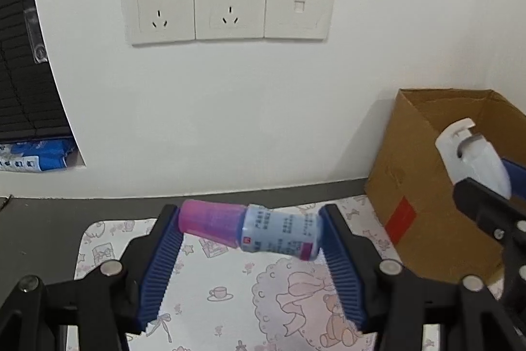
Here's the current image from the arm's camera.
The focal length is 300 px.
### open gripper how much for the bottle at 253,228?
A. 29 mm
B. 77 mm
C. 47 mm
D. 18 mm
D.

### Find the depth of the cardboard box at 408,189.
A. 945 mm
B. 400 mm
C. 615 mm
B.

